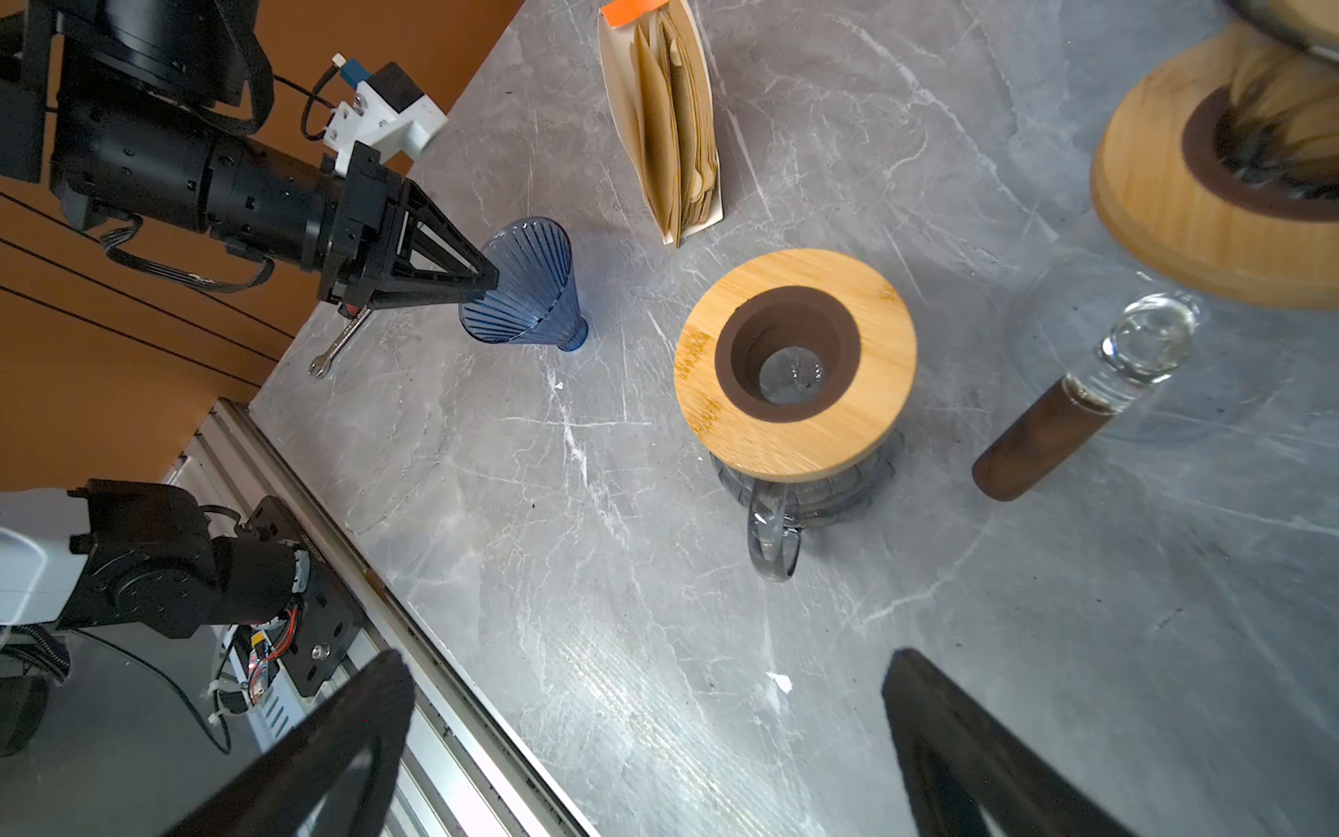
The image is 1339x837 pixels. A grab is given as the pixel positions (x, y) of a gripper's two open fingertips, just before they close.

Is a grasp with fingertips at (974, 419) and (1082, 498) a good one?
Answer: No

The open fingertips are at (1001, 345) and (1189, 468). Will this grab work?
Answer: Yes

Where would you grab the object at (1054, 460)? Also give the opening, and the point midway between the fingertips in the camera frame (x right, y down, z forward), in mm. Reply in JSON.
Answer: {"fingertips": [[1031, 363], [1149, 442]], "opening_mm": 43, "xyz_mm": [165, -2, 178]}

